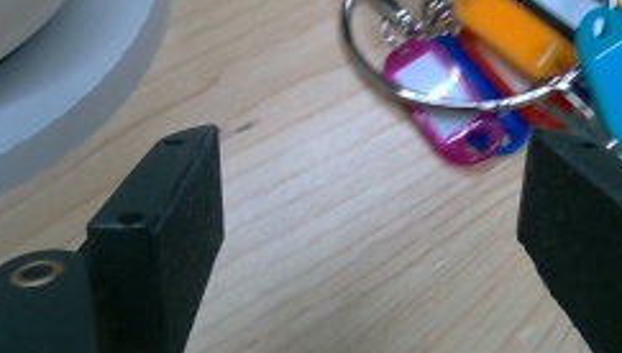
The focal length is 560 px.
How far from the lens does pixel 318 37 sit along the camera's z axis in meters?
0.187

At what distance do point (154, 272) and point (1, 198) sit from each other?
10.5 cm

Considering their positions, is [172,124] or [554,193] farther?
[172,124]

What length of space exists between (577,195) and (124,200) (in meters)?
0.066

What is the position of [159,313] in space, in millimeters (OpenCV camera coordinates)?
(-20, 18, 74)

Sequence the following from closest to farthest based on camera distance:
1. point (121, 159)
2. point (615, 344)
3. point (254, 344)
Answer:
1. point (615, 344)
2. point (254, 344)
3. point (121, 159)

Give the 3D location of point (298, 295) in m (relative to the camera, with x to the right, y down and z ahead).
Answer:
(-0.003, 0.030, 0.146)

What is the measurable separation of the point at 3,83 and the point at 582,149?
0.150 metres

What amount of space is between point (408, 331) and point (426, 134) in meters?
0.059

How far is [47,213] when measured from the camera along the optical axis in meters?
0.153

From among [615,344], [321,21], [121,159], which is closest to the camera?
[615,344]

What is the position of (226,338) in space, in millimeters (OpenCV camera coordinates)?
(-21, 40, 140)

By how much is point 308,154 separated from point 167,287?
0.311ft

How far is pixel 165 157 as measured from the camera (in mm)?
90

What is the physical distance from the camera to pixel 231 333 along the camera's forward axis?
5.55 inches

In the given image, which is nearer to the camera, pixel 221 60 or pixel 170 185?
pixel 170 185

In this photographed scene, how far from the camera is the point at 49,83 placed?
0.158 meters

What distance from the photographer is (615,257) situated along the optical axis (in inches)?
2.95

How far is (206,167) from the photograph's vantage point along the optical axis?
0.094m

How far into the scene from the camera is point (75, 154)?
162 millimetres

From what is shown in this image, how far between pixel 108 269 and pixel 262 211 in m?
0.085

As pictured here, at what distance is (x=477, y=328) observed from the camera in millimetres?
144

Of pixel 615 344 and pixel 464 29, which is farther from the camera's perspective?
pixel 464 29
